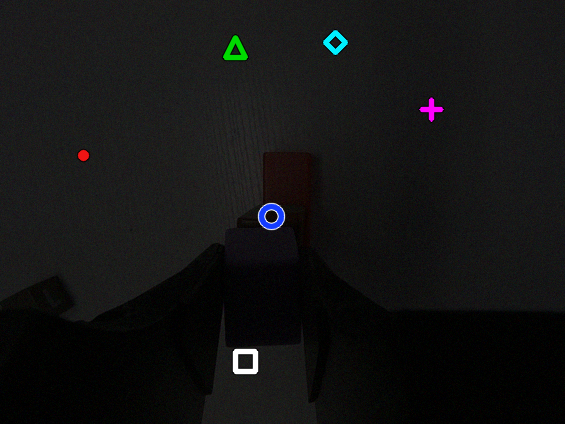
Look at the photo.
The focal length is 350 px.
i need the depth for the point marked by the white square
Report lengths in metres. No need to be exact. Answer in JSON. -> {"answer_m": 0.27}
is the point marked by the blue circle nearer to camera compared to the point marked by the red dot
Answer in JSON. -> {"answer": true}
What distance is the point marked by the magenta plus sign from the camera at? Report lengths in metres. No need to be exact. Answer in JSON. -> {"answer_m": 0.22}
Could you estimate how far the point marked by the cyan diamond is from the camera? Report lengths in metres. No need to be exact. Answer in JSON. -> {"answer_m": 0.22}
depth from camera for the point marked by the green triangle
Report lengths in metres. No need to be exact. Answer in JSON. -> {"answer_m": 0.23}
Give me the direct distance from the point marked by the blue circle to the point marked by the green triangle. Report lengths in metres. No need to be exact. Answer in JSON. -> {"answer_m": 0.13}
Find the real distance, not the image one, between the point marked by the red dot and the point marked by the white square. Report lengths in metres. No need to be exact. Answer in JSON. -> {"answer_m": 0.20}
